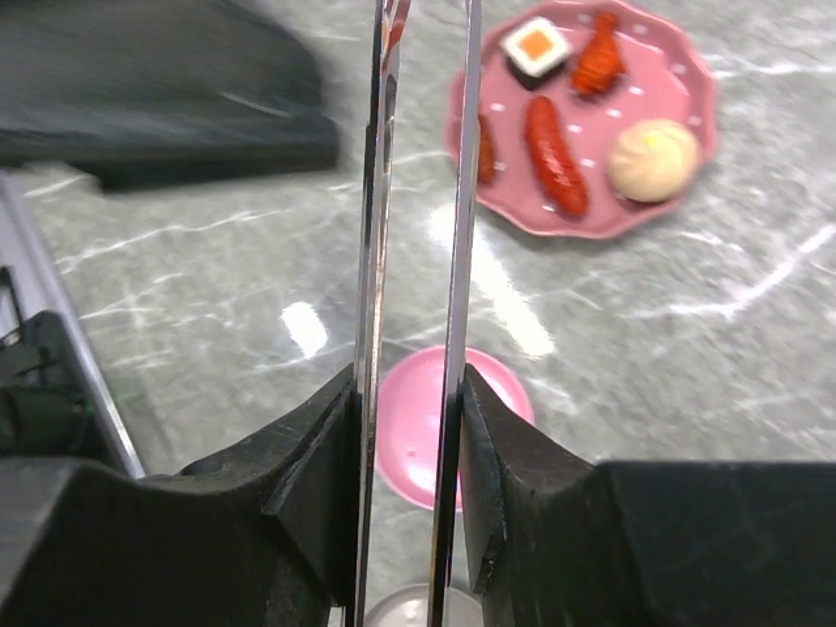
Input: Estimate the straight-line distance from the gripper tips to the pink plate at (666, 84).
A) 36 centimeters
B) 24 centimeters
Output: A)
